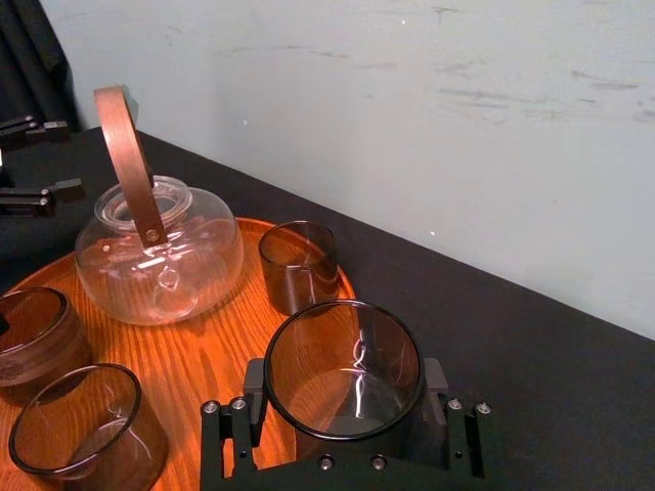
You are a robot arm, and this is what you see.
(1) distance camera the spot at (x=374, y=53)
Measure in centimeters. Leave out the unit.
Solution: 37.7
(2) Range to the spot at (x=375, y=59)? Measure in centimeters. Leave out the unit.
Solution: 38.0
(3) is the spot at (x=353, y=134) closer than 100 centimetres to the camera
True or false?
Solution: true
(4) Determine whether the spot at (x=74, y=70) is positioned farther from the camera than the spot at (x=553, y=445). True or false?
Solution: true
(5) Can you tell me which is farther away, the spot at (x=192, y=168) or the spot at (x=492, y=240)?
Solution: spot at (x=192, y=168)
